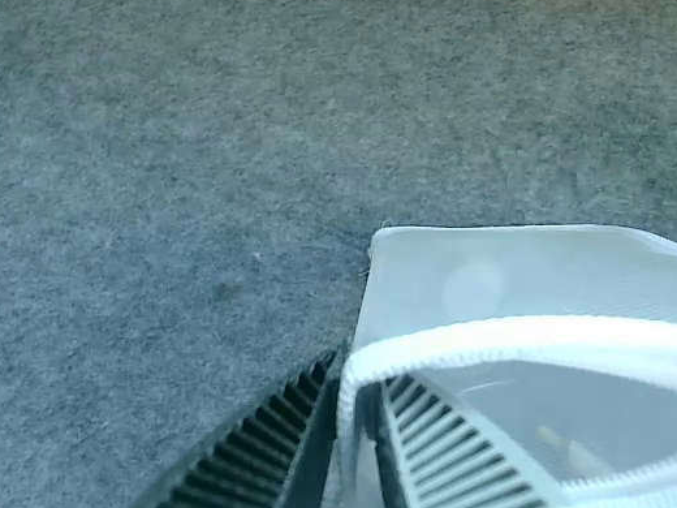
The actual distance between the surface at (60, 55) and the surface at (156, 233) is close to 17.0 cm.
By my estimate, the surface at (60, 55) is 41.6 cm from the camera.
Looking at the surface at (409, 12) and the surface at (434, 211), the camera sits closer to the surface at (434, 211).
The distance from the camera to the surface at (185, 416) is 28.2 cm.
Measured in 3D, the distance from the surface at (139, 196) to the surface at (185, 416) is 13.7 cm.
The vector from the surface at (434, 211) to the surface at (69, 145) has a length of 22.8 cm.
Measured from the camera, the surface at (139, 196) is 35.0 cm away.
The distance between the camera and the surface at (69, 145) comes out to 37.5 cm.
